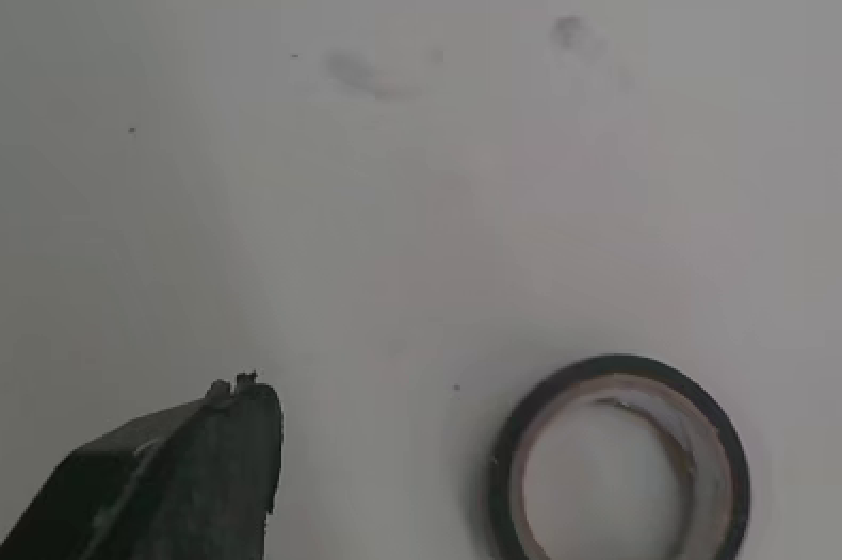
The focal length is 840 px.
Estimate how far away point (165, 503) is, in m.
0.067
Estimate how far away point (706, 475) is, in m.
0.165
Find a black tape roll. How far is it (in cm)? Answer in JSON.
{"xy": [698, 437], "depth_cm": 16.7}
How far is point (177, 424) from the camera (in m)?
0.076
